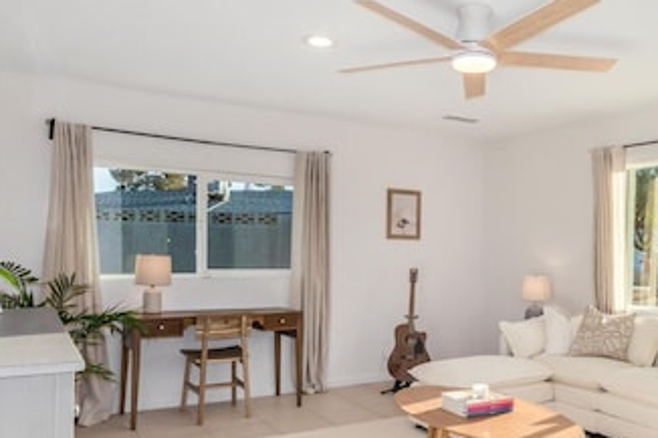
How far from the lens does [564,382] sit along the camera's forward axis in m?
4.31

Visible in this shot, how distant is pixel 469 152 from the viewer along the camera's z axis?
262 inches

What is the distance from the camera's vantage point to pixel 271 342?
566 centimetres

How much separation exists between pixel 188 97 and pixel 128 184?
86 cm

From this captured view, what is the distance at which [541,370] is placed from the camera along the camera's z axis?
439 cm

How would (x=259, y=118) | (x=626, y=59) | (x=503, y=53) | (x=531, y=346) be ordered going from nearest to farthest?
(x=503, y=53)
(x=626, y=59)
(x=531, y=346)
(x=259, y=118)

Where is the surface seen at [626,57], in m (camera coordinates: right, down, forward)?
(1.84, -1.00, 3.61)

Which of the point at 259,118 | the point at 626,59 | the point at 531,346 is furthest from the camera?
the point at 259,118

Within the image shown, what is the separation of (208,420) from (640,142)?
412 cm

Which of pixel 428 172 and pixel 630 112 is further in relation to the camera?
pixel 428 172

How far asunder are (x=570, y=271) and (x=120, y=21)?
4.14 metres

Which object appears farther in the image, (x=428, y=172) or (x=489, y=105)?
(x=428, y=172)

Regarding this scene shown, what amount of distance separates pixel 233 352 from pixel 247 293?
0.66 meters

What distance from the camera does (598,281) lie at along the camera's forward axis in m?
4.99

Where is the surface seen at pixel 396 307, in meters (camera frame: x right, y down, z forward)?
(0.71, 0.91, 6.18)

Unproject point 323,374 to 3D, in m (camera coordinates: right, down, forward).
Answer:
(-0.02, 1.43, 5.66)

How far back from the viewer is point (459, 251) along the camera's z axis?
21.5ft

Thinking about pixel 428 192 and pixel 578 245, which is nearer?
pixel 578 245

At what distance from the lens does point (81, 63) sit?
4558 millimetres

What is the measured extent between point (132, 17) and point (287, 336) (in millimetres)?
3002

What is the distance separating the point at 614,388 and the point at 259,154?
3.53 m

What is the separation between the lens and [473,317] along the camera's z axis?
6.60 meters

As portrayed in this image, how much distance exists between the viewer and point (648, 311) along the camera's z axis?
474cm
